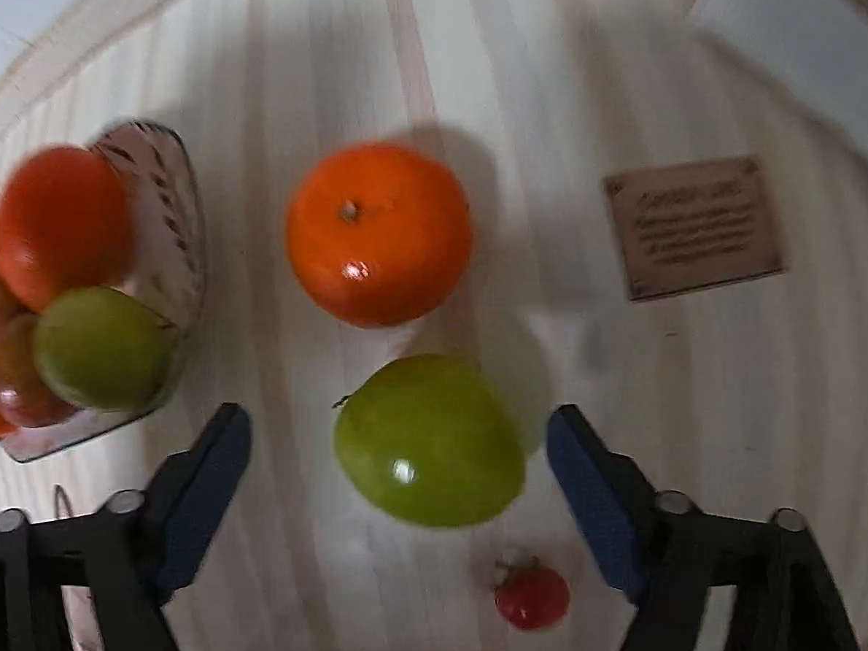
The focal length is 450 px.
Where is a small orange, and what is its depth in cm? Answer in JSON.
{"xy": [378, 224], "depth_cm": 13.0}
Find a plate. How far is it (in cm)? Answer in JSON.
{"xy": [146, 155], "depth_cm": 20.1}
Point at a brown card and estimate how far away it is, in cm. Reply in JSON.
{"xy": [694, 224], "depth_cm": 14.5}
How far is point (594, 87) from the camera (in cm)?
16.0
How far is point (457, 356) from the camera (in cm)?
16.6
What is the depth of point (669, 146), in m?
0.150
